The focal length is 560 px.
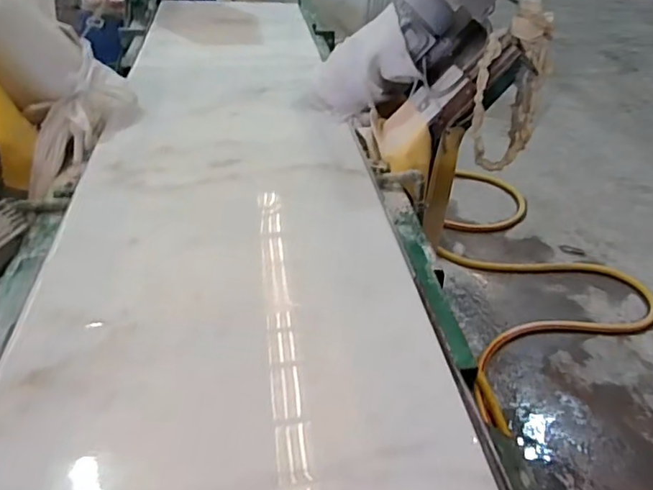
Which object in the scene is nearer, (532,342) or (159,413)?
(159,413)

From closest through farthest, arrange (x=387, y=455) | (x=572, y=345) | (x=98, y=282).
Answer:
(x=387, y=455) → (x=98, y=282) → (x=572, y=345)

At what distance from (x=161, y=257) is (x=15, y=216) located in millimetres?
387

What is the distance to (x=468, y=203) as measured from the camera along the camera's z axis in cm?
251.6

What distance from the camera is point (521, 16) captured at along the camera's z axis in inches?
50.36

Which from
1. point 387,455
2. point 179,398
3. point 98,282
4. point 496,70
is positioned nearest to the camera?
point 387,455

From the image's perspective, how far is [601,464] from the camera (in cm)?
151.9

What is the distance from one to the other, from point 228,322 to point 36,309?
0.893ft

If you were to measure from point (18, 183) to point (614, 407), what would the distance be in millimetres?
1733

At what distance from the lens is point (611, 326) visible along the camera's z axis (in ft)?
6.161

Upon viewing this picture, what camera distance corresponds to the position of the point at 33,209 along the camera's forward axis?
1248 millimetres

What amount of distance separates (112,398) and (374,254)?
0.550 meters

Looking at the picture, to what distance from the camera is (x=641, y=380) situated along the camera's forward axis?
1730 mm

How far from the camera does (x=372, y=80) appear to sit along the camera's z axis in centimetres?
148.1

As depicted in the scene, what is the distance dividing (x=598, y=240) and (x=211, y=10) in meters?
1.913

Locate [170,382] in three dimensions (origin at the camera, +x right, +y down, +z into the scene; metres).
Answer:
(-0.203, 0.181, 0.814)

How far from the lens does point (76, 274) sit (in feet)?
3.171

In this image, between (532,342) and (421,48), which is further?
(532,342)

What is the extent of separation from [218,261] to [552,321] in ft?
4.505

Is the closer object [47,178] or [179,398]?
[179,398]

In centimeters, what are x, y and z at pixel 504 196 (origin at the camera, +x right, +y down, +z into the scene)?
(82.2, -22.5, 248.8)

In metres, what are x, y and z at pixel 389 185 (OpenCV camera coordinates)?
(0.158, -0.147, 1.352)

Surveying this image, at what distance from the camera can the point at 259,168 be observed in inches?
50.79
